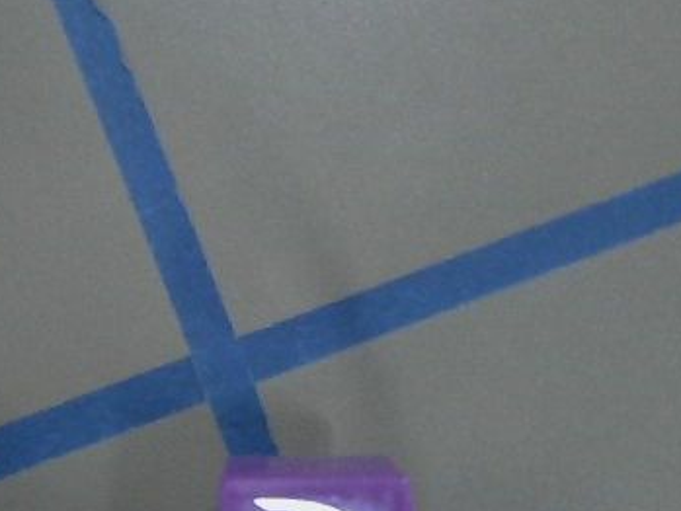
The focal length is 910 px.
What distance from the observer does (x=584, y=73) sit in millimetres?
200

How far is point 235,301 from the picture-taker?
186 mm

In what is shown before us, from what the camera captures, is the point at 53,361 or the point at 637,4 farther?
the point at 637,4

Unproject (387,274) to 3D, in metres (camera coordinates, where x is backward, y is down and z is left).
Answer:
(-0.190, 0.004, -0.010)

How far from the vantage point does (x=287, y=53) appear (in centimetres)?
19.5

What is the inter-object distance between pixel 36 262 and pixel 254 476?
2.77 inches

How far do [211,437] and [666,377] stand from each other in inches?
3.70

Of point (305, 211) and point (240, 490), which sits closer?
point (240, 490)

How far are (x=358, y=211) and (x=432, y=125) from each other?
2.4cm

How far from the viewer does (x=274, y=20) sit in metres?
0.20

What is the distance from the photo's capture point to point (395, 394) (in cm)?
18.6

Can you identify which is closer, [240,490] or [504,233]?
[240,490]

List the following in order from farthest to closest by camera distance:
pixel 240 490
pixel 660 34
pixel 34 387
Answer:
pixel 660 34 → pixel 34 387 → pixel 240 490

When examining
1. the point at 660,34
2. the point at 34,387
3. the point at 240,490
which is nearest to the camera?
the point at 240,490

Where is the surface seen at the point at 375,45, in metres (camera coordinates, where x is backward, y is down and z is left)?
(-0.197, -0.044, -0.007)

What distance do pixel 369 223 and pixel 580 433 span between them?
61 millimetres

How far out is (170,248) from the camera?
187mm

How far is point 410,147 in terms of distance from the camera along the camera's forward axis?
194 millimetres

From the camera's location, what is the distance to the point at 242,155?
0.626 ft

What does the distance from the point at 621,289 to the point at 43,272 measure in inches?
4.71

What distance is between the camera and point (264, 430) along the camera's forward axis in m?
0.18

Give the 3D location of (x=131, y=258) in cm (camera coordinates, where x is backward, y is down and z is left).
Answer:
(-18.5, 0.1, 4.3)

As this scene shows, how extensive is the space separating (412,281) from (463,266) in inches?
0.43
